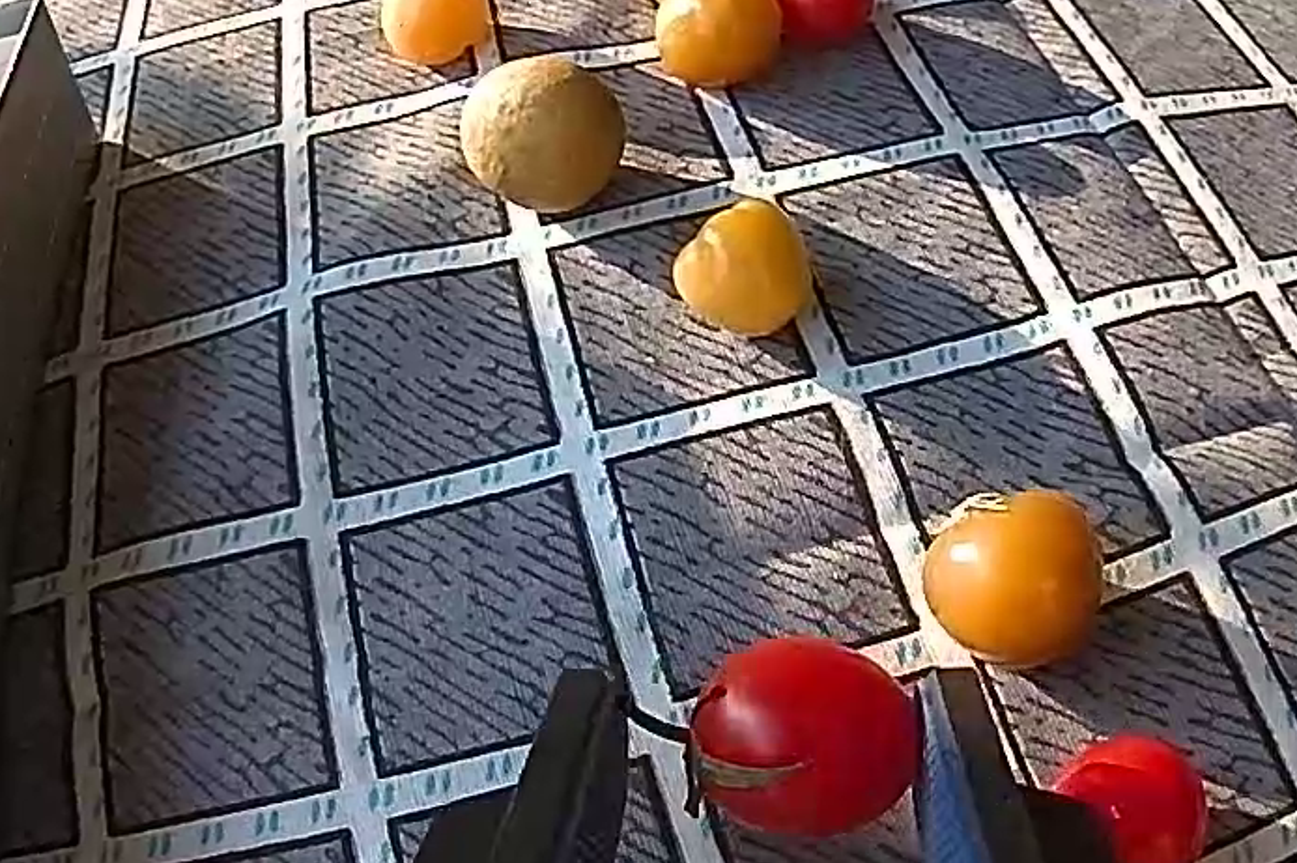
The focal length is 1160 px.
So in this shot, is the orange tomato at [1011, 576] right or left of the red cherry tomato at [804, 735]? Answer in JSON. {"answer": "right"}
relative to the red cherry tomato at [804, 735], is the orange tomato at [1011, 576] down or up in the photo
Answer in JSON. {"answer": "up"}
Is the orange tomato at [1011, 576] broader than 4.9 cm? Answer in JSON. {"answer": false}
